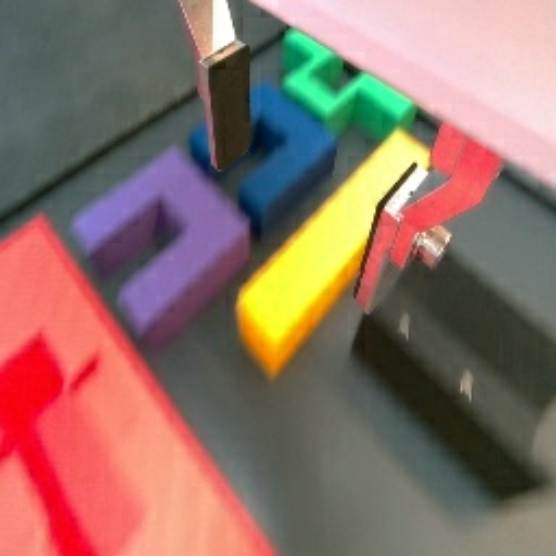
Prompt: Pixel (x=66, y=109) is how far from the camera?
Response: Roughly 31.5 centimeters from the viewpoint.

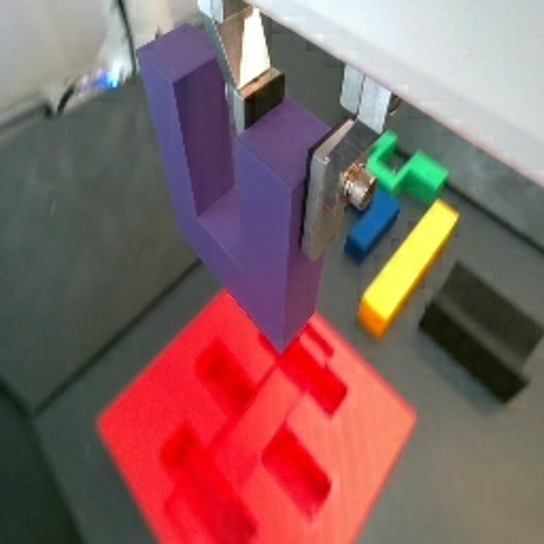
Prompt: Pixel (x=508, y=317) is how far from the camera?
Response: Roughly 42.8 centimeters from the viewpoint.

